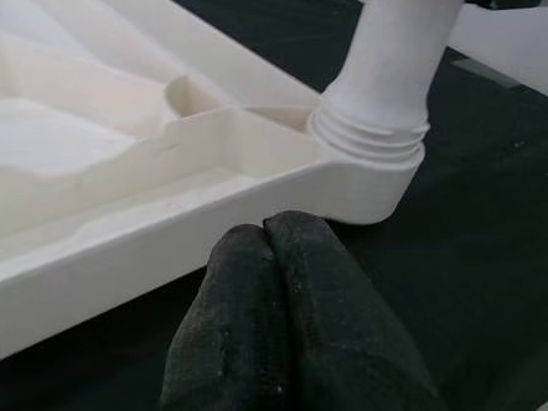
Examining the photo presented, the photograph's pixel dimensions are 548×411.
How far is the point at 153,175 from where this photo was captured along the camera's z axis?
0.639ft

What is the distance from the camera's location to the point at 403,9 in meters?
0.165

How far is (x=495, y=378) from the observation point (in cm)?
19.8

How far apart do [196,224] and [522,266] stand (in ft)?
0.563

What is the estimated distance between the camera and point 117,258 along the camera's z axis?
140 millimetres

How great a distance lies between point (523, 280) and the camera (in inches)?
9.60

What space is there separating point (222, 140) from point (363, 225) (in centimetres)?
7.8

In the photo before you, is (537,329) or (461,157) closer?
(537,329)

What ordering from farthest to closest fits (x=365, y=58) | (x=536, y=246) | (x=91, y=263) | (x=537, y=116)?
(x=537, y=116) → (x=536, y=246) → (x=365, y=58) → (x=91, y=263)

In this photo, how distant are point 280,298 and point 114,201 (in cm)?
13.2

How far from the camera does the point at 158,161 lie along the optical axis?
193 mm

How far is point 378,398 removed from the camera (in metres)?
0.058

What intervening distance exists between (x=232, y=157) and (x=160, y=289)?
0.224ft

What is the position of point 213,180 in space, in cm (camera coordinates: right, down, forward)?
(-2.6, -1.1, 21.3)

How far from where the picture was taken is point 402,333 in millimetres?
66

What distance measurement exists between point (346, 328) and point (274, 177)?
0.374ft

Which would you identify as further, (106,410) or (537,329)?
(537,329)

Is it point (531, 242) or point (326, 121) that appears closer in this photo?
point (326, 121)

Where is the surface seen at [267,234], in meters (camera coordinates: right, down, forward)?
(-0.002, 0.005, 0.089)

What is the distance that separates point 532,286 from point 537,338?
3.2 cm

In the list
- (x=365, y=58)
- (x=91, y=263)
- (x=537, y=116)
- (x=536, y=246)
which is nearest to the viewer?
(x=91, y=263)

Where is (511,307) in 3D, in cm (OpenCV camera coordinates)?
(10.1, 4.4, 22.7)

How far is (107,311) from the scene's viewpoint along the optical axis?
16.5 cm
